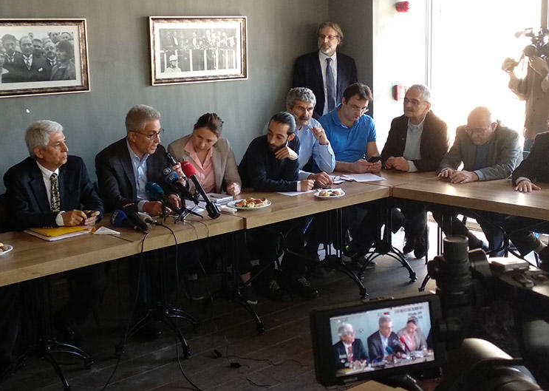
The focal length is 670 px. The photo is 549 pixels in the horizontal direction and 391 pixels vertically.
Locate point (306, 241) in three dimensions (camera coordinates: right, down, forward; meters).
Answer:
(0.23, 0.34, 4.94)

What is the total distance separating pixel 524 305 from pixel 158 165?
3062mm

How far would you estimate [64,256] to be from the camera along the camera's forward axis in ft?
9.40

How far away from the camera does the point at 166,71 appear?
5.07 m

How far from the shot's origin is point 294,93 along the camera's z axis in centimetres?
462

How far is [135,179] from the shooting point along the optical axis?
3.84 m

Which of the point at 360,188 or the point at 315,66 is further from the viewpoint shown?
the point at 315,66

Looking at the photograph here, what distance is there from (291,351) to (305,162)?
1626 millimetres

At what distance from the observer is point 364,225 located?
482 cm

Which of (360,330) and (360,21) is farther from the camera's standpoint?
(360,21)

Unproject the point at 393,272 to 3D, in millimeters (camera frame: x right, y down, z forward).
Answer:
(842, 544, 4777)

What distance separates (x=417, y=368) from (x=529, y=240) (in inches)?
132

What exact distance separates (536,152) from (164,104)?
2.66 metres

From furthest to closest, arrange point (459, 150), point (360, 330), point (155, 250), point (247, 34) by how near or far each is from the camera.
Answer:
1. point (247, 34)
2. point (459, 150)
3. point (155, 250)
4. point (360, 330)

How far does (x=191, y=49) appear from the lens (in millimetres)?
5176

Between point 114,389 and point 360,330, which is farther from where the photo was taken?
point 114,389

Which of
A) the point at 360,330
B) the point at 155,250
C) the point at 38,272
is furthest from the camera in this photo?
the point at 155,250

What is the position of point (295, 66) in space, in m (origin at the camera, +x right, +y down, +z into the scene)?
(0.19, -1.12, 5.87)

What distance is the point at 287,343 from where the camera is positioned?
3.63 metres

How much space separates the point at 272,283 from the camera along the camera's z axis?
4336 mm

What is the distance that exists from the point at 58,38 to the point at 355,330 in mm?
3880

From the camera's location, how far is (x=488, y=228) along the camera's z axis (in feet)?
14.4

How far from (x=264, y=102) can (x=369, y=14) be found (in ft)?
3.89
